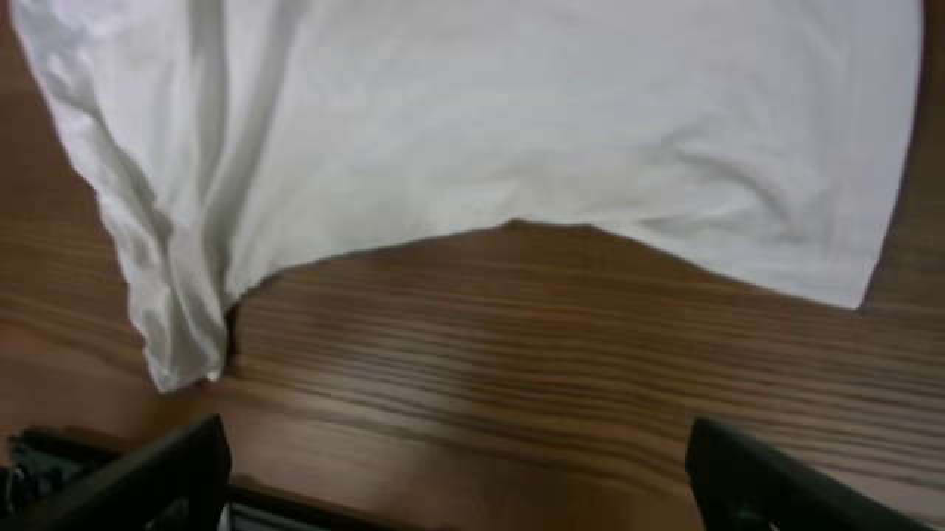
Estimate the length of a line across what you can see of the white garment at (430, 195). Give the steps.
True size ~ 54.9 cm
Endpoints: (99, 195), (895, 195)
Size in the image = 895 - 99 = 796 px
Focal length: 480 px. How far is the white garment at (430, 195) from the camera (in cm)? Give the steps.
Distance from the camera = focal length * true size / size in the image = 480 * 54.9 / 796 = 33.1 cm
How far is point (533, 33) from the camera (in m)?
0.290
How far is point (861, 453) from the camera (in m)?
0.277
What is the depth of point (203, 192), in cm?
37.3
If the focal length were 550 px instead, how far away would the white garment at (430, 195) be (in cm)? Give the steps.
Distance from the camera = focal length * true size / size in the image = 550 * 54.9 / 796 = 37.9 cm
